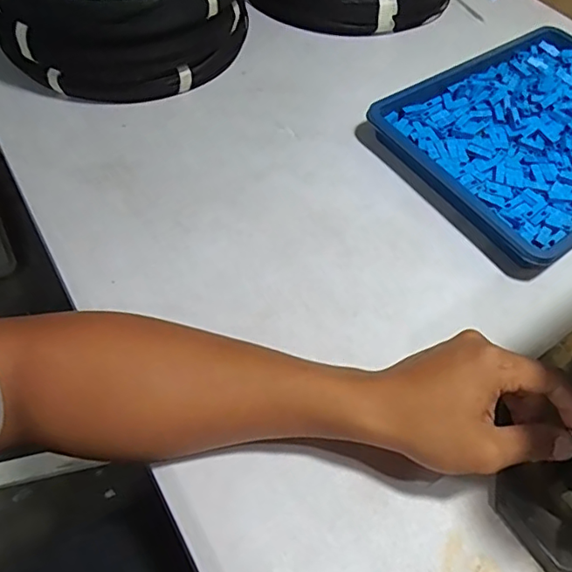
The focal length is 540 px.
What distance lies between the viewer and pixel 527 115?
0.575 meters

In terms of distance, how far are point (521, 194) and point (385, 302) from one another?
18.4 cm

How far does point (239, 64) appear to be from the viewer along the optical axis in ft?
2.064

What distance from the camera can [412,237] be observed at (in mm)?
512

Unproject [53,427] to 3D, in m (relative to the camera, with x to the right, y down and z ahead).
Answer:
(-0.140, 0.084, 0.339)

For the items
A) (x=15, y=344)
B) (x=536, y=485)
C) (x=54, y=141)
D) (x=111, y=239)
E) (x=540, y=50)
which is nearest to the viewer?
(x=15, y=344)

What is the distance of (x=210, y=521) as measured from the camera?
0.364m

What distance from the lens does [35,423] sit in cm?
33.7

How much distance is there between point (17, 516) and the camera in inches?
40.32

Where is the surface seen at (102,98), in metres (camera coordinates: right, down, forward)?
(-0.197, -0.202, 0.563)

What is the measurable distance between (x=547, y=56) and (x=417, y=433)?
520 mm

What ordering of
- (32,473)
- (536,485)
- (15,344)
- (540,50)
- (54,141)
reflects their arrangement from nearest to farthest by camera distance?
(15,344) < (536,485) < (54,141) < (540,50) < (32,473)

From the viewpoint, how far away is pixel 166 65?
53.5 cm

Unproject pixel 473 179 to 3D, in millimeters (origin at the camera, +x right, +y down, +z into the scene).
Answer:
(186, -106, 524)

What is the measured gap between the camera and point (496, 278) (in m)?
0.489

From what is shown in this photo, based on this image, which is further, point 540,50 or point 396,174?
point 540,50

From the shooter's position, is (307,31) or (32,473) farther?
(32,473)

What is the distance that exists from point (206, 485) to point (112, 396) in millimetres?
90

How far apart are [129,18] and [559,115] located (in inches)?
18.05

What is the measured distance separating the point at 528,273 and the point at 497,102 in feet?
0.709

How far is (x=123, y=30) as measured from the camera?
484mm

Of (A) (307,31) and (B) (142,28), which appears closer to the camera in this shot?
(B) (142,28)

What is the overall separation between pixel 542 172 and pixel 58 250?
0.467 meters
